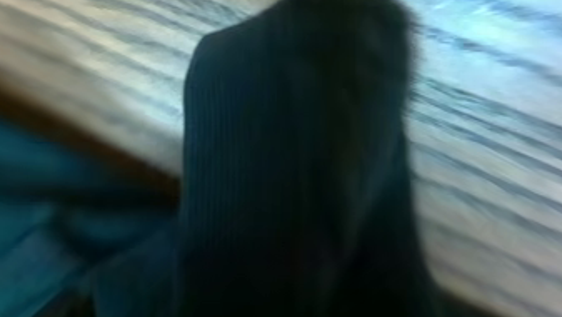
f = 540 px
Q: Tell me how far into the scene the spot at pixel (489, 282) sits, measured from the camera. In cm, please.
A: The camera is 13.6 centimeters from the spot at pixel (489, 282).
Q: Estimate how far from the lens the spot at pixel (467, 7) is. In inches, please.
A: Estimated at 4.8 inches.
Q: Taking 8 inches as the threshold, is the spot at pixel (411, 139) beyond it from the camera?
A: No
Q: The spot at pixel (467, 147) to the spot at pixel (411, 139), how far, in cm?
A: Best guess: 1.2 centimeters.
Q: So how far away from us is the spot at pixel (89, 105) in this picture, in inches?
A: The spot at pixel (89, 105) sits about 5.2 inches away.
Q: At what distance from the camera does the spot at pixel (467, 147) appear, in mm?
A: Around 128 millimeters.
